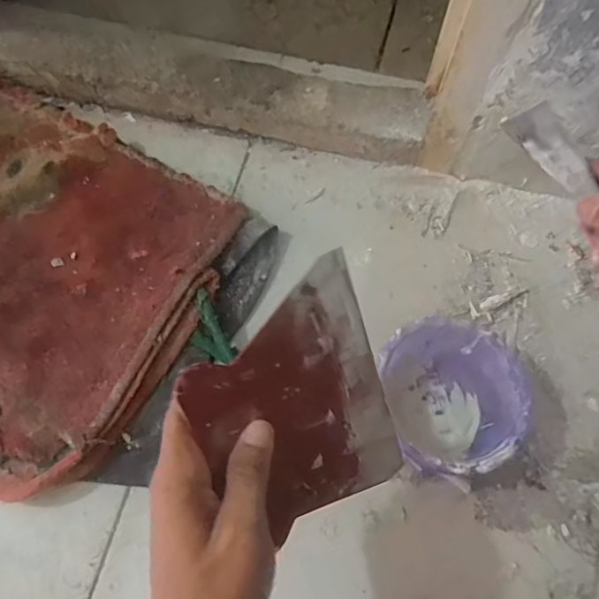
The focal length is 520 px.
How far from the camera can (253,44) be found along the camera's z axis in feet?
2.170

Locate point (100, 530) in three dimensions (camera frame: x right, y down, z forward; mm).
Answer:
(-171, 198, 443)

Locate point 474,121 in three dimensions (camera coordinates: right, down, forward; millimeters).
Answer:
(161, -164, 475)

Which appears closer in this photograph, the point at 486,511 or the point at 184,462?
the point at 184,462

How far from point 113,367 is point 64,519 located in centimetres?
13.3

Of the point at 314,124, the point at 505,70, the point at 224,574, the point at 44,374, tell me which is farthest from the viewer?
the point at 314,124

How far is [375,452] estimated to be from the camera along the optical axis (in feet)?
1.160

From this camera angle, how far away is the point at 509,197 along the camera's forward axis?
552 millimetres

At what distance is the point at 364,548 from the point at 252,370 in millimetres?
244

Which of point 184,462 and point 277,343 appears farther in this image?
point 277,343

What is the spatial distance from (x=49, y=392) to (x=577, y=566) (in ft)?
1.568

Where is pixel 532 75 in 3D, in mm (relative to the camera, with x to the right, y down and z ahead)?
(186, -179, 412)

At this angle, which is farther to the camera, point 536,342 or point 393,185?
point 393,185

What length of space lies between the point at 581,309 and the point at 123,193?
0.475 m

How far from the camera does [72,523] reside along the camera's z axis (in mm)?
440

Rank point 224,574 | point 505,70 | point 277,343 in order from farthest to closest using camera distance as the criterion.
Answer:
1. point 505,70
2. point 277,343
3. point 224,574

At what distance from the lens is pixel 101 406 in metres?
0.455

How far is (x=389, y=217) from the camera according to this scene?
54.8 centimetres

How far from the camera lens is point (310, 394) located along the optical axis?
12.38 inches

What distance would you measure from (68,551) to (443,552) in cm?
31.7

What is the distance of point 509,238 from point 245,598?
0.432 metres

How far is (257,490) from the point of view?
0.268m

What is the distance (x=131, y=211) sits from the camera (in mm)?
525
